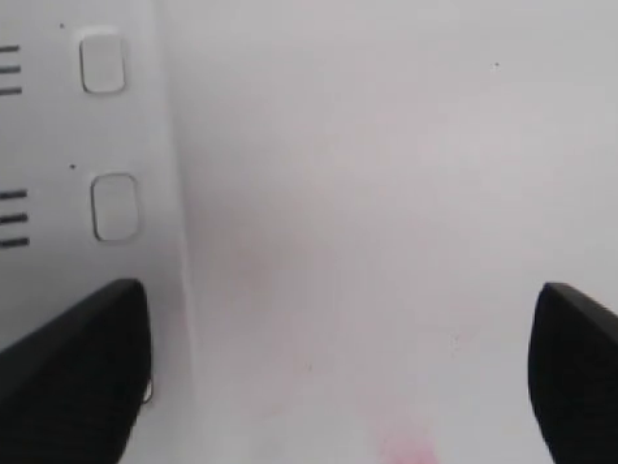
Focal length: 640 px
What distance separates the strip at (37, 130) from the camera? Measure in inches. Answer in JSON.
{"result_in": 7}
What distance separates the surface at (267, 433) from the camera? Measure in inches. Answer in JSON.
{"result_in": 8}
What distance separates the surface at (194, 24) from the camera? Measure in inches. Answer in JSON.
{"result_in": 9}
What distance separates the surface at (532, 120) from the camera? Measure in inches. Answer in JSON.
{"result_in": 9}
What distance separates the surface at (169, 210) from the camera? Measure in inches. Answer in JSON.
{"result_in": 7}
What distance separates the surface at (470, 38) from the camera? Measure in inches. Answer in JSON.
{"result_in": 9}
For my depth test, please say which of the surface at (465, 213) and the surface at (61, 297) is the farther object. Answer in JSON.
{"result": "surface at (465, 213)"}
Length of the straight line joining the strip at (37, 130) and the surface at (61, 297)? Measure in inches. Answer in JSON.
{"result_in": 2}
